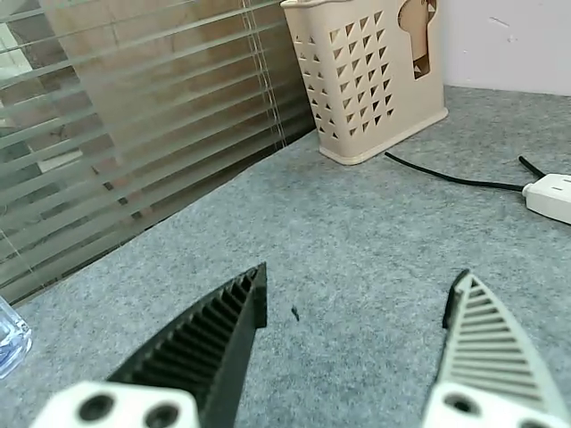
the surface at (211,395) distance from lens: 8.2 centimetres.
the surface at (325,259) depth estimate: 32.8 centimetres.
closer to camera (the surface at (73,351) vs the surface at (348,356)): The surface at (348,356).
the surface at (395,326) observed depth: 25.5 centimetres.
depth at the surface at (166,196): 55.3 centimetres.
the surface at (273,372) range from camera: 24.8 centimetres.
